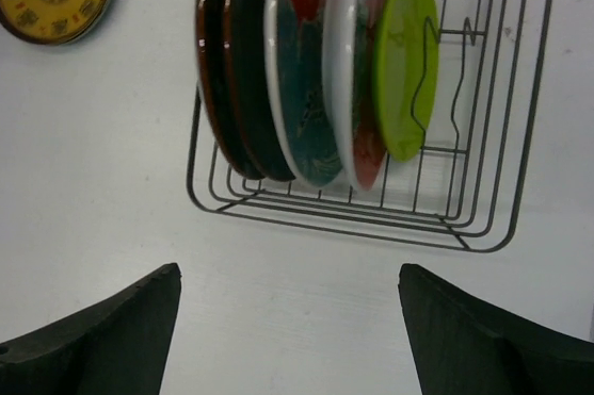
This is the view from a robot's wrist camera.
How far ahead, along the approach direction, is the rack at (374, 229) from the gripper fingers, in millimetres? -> 180 millimetres
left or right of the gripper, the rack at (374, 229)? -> Right
